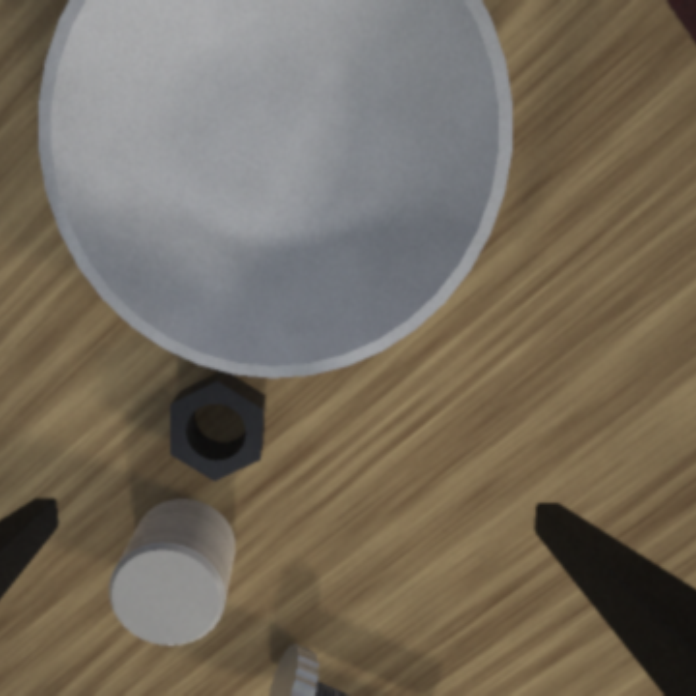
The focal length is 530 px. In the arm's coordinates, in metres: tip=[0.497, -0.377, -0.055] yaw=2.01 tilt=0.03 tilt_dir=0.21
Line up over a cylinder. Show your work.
Cylinder: pixel (174, 573)
Where the gripper would land: (295, 440)
Gap right in the picture ~ -0.032 m
Gap up in the picture ~ -0.027 m
Picture right, in the arm's axes = (cos(yaw), sin(yaw)) = (cos(2.01), sin(2.01)) = (-0.425, 0.905)
Picture up, in the arm's axes = (-sin(yaw), cos(yaw)) = (-0.905, -0.425)
Move = gap right * picture right + gap up * picture up = -0.032 * (-0.425, 0.905) + (-0.027) * (-0.905, -0.425) = (0.038, -0.017) m
Goal = tip + move = (0.497, -0.377) + (0.038, -0.017) = (0.535, -0.394) m
Distance to move = sqrt(0.038**2 + (-0.017)**2) = 0.042 m
Lined up already (within 0.02 m)? 0.042 >= 0.02, so no
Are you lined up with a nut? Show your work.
Nut: pixel (209, 449)
Where the gripper would land: (295, 440)
Gap right in the picture ~ -0.025 m
Gap up in the picture ~ 0.000 m
Picture right, in the arm's axes = (cos(yaw), sin(yaw)) = (cos(2.01), sin(2.01)) = (-0.425, 0.905)
Picture up, in the arm's axes = (-sin(yaw), cos(yaw)) = (-0.905, -0.425)
Move = gap right * picture right + gap up * picture up = -0.025 * (-0.425, 0.905) + 0.000 * (-0.905, -0.425) = (0.011, -0.023) m
Goal = tip + move = (0.497, -0.377) + (0.011, -0.023) = (0.508, -0.400) m
Distance to move = sqrt(0.011**2 + (-0.023)**2) = 0.025 m
Lined up (within 0.02 m)? 0.025 >= 0.02, so no
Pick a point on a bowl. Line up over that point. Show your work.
Bowl: pixel (275, 169)
Where the gripper would land: (295, 440)
Gap right in the picture ~ -0.006 m
Gap up in the picture ~ 0.079 m
Picture right, in the arm's axes = (cos(yaw), sin(yaw)) = (cos(2.01), sin(2.01)) = (-0.425, 0.905)
Picture up, in the arm's axes = (-sin(yaw), cos(yaw)) = (-0.905, -0.425)
Move = gap right * picture right + gap up * picture up = -0.006 * (-0.425, 0.905) + 0.079 * (-0.905, -0.425) = (-0.069, -0.039) m
Goal = tip + move = (0.497, -0.377) + (-0.069, -0.039) = (0.428, -0.416) m
Distance to move = sqrt((-0.069)**2 + (-0.039)**2) = 0.079 m
Lined up already (within 0.02 m)? 0.079 >= 0.02, so no
